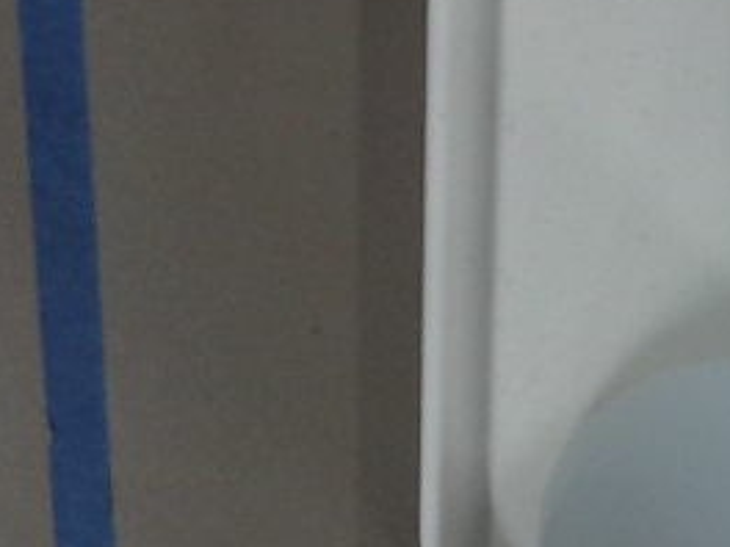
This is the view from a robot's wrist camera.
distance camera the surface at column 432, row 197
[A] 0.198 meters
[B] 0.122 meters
A

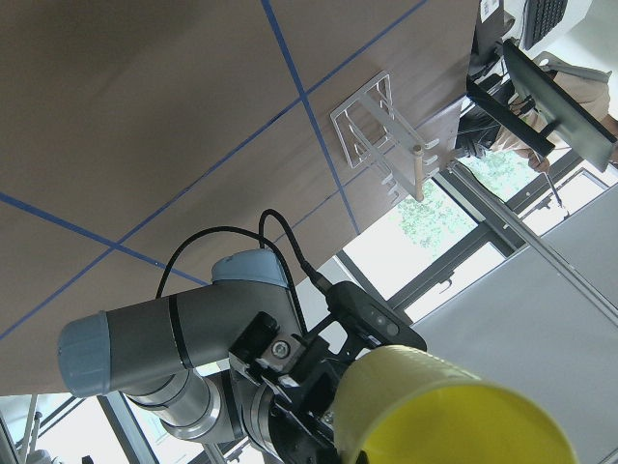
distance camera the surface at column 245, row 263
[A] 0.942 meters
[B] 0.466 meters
B

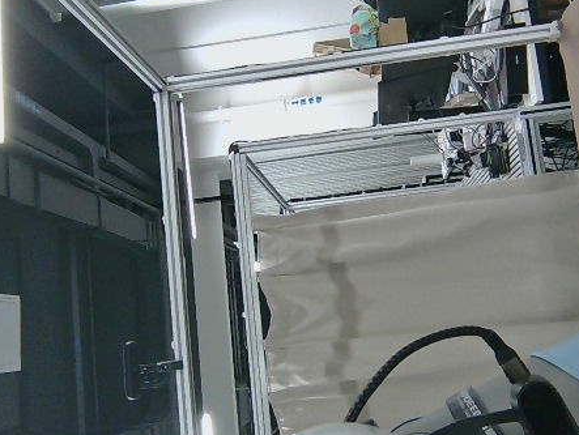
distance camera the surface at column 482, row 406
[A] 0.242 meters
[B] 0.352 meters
B

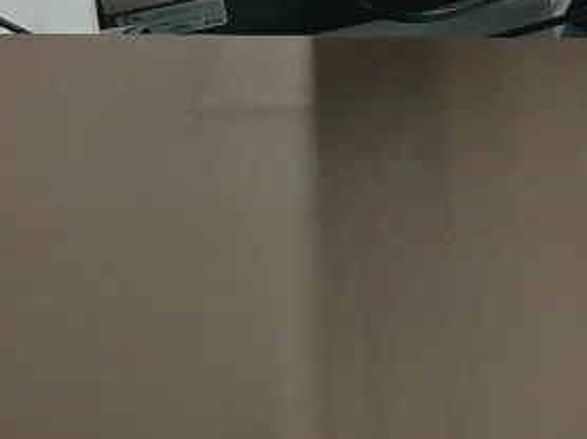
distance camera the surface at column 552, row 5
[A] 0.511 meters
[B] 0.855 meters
A

